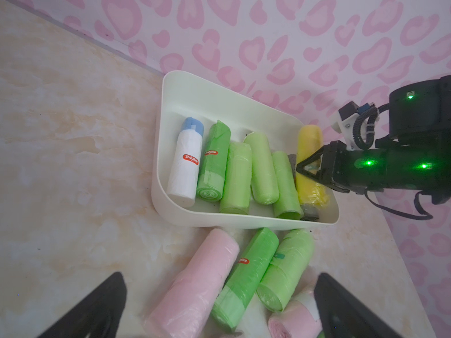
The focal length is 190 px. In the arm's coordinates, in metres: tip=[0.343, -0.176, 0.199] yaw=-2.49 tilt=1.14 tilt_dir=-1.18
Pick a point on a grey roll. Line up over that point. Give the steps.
Grey roll: at (310, 211)
Spot straight below the gripper: (143, 302)
Error right in the picture ≈ 0.280 m
Error up in the picture ≈ 0.146 m
Picture right, in the arm's axes = (cos(yaw), sin(yaw)) = (cos(-2.49), sin(-2.49)) = (-0.795, -0.606)
Picture up, in the arm's axes = (-sin(yaw), cos(yaw)) = (0.606, -0.795)
Move = error right × picture right + error up × picture up = 0.280 × (-0.795, -0.606) + 0.146 × (0.606, -0.795) = (-0.134, -0.286) m
Target = tip + move = (0.343, -0.176) + (-0.134, -0.286) = (0.209, -0.462) m
Length of the move = √((-0.134)² + (-0.286)²) = 0.316 m
Lined up already (within 0.02 m)? 0.316 ≥ 0.02, so no
